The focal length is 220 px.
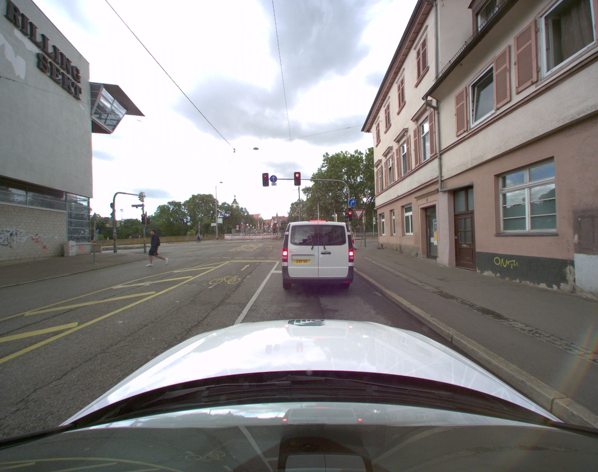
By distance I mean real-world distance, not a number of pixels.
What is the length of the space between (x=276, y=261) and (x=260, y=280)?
14.2 ft

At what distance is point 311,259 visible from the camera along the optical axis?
561 cm

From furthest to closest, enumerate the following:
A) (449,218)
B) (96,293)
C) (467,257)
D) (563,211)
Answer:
(449,218), (467,257), (96,293), (563,211)

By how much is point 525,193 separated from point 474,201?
1.56 metres

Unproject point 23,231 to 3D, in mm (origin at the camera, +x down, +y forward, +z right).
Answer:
(-199, 13640, -17049)

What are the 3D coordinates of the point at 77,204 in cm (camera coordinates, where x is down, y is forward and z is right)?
(-237, 1785, -1802)

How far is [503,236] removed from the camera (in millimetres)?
6560

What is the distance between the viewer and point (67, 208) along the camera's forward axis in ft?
55.5

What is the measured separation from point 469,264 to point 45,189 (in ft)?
81.9

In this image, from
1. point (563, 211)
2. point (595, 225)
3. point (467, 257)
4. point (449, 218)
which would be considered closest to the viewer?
point (595, 225)

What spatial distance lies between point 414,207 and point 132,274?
44.4 ft

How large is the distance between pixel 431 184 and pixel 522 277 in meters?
5.32

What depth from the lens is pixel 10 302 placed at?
546 centimetres

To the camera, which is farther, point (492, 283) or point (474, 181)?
point (474, 181)

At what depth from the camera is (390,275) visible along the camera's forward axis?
765cm

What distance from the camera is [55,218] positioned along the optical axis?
1591cm

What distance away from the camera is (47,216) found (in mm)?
15357

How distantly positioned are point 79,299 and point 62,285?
3184mm

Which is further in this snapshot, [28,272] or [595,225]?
[28,272]

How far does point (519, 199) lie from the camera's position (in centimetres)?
623

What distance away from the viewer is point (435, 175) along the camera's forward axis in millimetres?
9809

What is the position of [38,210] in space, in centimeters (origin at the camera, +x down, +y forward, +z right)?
(-159, 1469, -1737)
